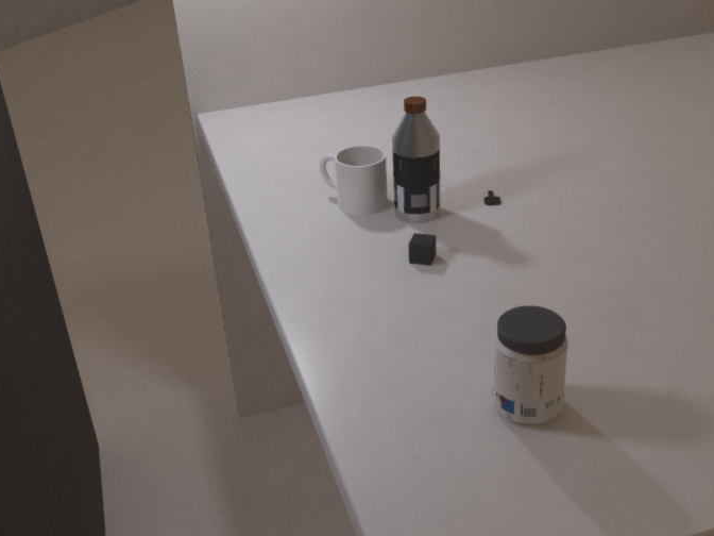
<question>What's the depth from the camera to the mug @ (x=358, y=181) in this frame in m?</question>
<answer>1.27 metres.</answer>
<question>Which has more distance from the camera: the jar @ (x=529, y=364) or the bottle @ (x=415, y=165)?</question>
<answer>The bottle.</answer>
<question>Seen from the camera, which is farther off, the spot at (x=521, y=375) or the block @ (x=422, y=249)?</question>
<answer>The block @ (x=422, y=249).</answer>
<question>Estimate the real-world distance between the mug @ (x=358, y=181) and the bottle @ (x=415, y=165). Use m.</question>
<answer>0.09 metres.</answer>
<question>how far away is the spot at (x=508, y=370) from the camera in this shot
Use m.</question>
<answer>0.88 metres.</answer>
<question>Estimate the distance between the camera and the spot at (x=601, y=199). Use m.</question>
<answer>1.30 metres.</answer>
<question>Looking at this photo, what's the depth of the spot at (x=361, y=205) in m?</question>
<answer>1.29 metres.</answer>
